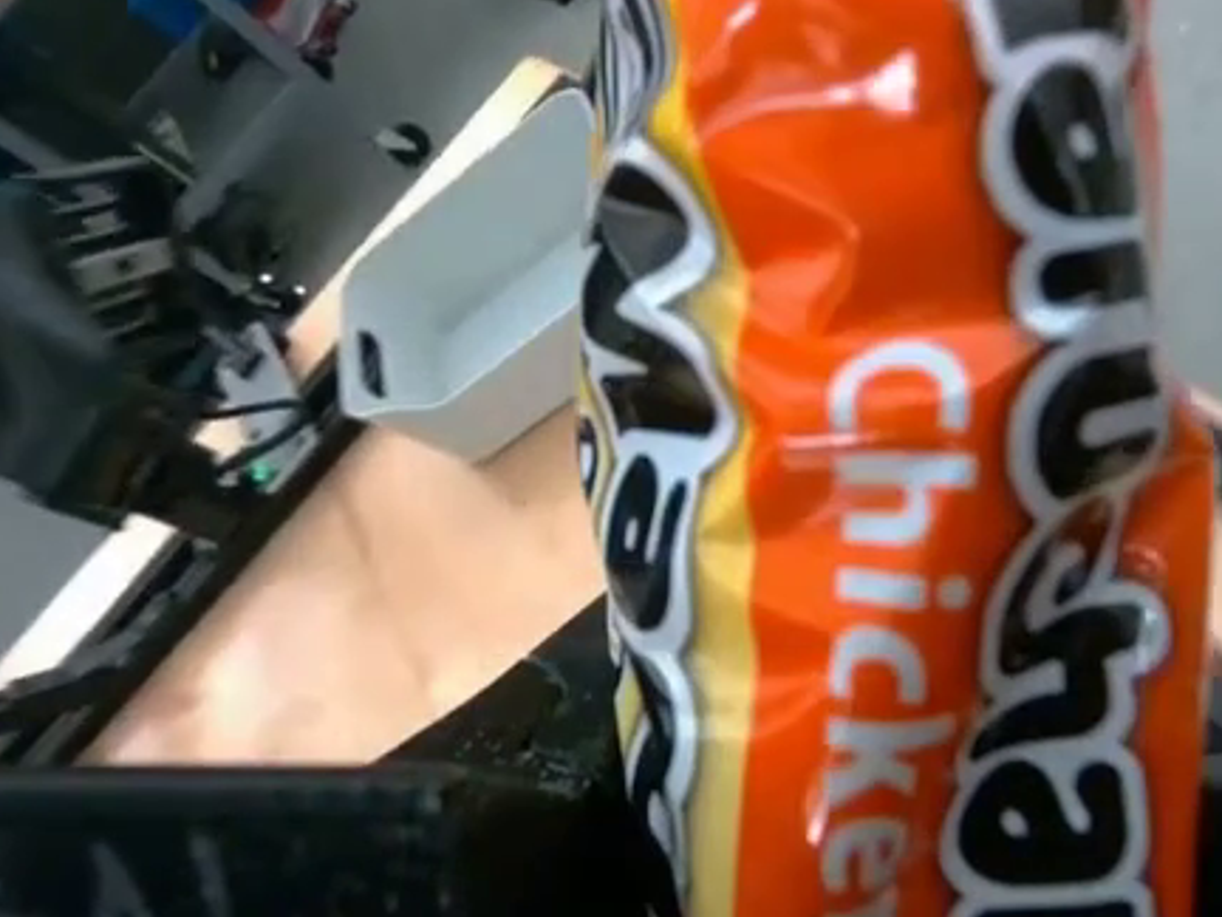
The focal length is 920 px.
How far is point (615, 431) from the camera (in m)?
0.07
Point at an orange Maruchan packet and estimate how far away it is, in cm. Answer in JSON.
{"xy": [900, 457], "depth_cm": 5.4}
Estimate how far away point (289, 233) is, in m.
2.89
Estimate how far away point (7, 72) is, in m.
2.51
